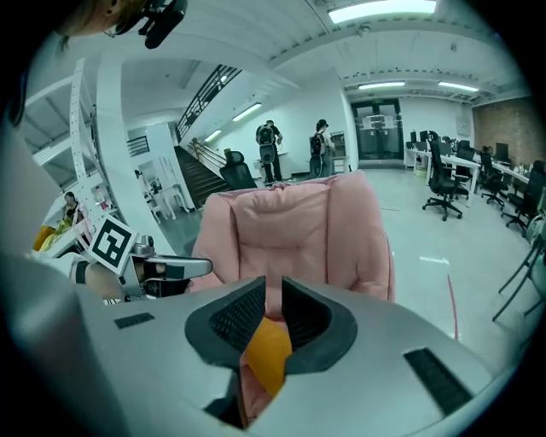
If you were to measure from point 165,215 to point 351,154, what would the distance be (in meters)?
4.880

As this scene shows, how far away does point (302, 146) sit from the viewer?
3049mm

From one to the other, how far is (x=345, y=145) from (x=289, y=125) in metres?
1.517

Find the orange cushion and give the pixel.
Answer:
[269,349]

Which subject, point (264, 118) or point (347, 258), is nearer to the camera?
point (347, 258)

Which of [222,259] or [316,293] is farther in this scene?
[222,259]

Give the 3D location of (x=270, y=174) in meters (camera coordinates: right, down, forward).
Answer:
(-0.078, -1.045, 3.187)

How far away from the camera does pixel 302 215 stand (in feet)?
1.342

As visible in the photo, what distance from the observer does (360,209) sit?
30.5cm

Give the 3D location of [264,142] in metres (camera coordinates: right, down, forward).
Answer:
(-0.202, -1.620, 2.642)

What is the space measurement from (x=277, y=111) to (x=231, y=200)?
11.933 ft

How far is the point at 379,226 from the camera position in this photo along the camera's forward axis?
262mm

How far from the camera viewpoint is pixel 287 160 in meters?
3.322

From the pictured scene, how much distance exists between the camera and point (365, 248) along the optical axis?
0.876 ft

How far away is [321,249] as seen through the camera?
1.326 ft

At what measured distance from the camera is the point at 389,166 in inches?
116.25

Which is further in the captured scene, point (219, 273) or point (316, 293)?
point (219, 273)

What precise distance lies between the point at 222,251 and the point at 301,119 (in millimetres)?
3523

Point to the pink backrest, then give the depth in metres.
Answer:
(299, 231), 0.420 metres
